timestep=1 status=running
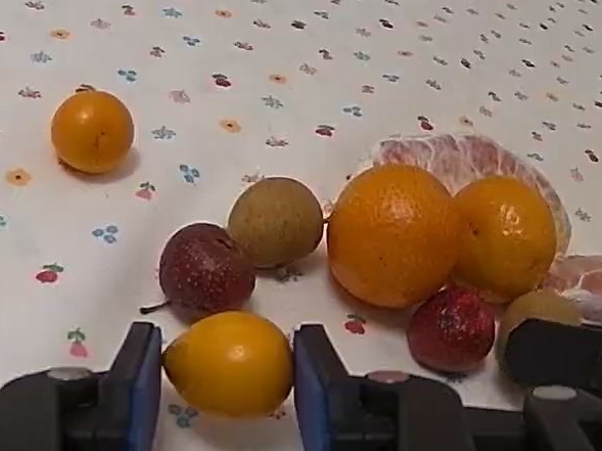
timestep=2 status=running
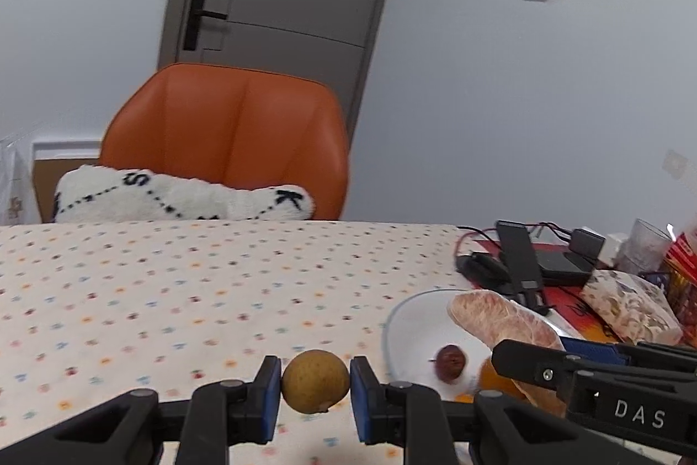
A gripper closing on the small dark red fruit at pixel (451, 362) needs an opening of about 2.7 centimetres.
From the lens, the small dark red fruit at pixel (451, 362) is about 29.0 centimetres away.
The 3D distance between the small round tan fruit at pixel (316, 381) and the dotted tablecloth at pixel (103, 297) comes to 24.3 centimetres.
